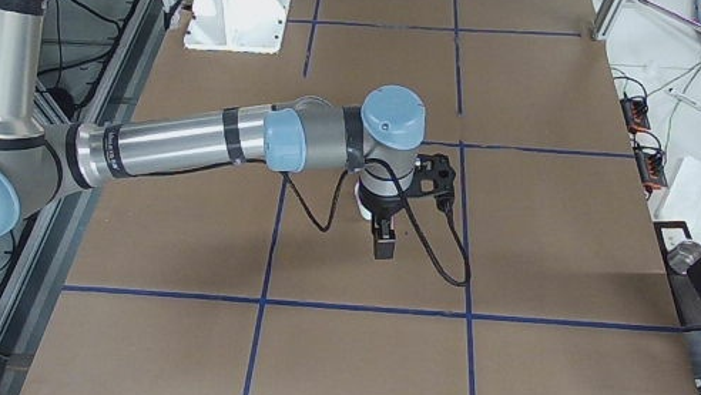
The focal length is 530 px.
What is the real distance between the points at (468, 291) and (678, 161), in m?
0.710
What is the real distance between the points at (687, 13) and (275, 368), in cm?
161.4
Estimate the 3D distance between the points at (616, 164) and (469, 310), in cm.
50.7
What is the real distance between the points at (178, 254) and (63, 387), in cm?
29.8
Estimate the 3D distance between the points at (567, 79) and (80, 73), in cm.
205.6
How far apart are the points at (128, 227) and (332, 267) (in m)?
0.444
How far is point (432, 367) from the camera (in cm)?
95.7
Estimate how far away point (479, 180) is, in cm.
118.6
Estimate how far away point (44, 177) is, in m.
0.650
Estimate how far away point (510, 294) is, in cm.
103.3
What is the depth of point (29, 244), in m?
1.869
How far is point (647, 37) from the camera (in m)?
1.608
